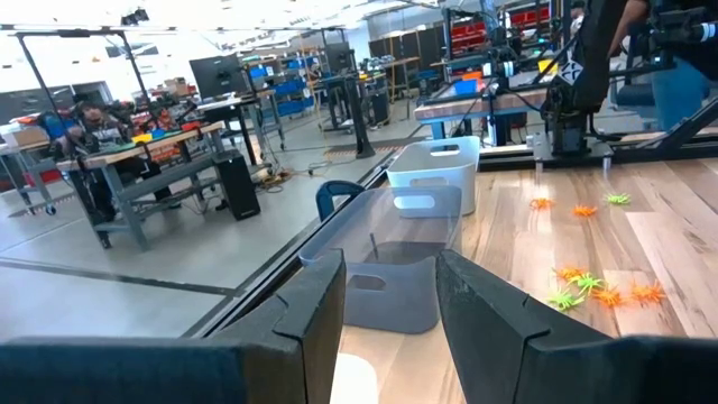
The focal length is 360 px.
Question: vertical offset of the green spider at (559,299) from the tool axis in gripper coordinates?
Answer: 5.9 inches down

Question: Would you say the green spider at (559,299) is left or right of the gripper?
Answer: right

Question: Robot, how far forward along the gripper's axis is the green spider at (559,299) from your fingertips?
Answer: about 8.0 inches

